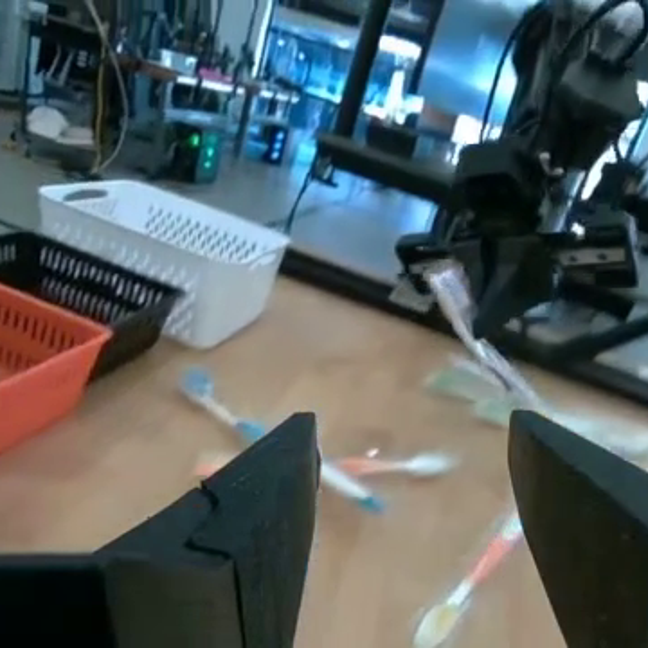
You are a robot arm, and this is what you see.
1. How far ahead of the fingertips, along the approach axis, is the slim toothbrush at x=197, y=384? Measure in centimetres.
29.9
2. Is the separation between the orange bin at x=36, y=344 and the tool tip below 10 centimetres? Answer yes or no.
No
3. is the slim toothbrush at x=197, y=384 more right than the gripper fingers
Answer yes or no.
No
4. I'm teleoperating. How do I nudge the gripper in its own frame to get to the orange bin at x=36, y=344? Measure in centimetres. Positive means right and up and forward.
[-21.6, -8.0, 24.9]
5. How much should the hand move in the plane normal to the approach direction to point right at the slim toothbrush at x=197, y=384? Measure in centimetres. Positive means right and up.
[-13.0, -13.2]
